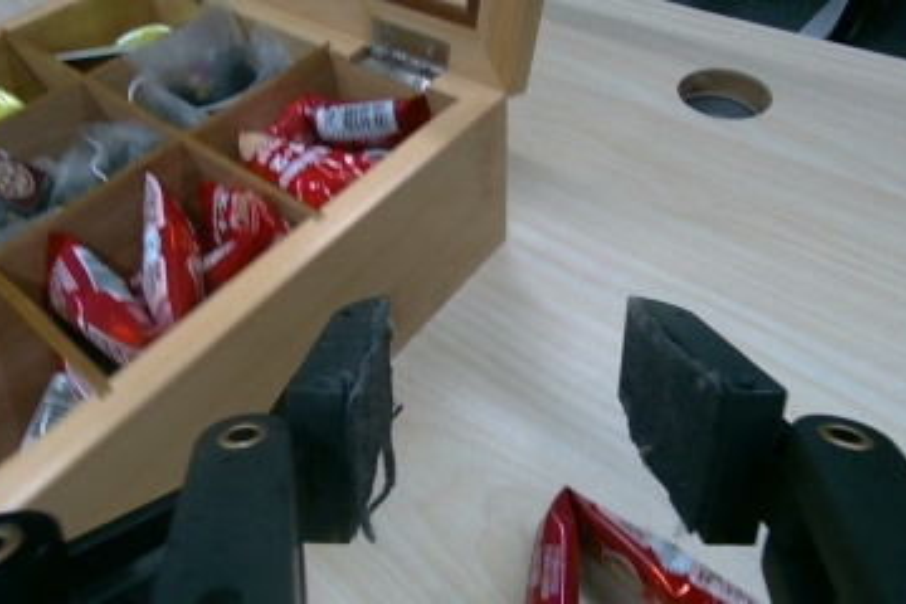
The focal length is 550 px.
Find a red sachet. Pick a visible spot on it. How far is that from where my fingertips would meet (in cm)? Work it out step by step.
Where the fingertips would meet: at (502, 333), depth ≈ 11.2 cm
Red sachet: at (91, 298), depth ≈ 15.2 cm
Forward = object depth - fingertip depth = 15.2 - 11.2 = 4.0 cm
Right of the fingertips ≈ -11.1 cm
Down from the fingertips ≈ -0.7 cm
Straight-line distance = √(forward² + right² + down²) = √(4.0² + (-11.1)² + (-0.7)²) = 11.8 cm
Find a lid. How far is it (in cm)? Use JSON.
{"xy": [489, 28], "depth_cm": 18.5}
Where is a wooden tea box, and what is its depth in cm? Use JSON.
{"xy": [403, 235], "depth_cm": 18.2}
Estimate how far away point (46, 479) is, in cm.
11.6
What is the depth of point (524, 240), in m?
0.25
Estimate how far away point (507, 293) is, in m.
0.23
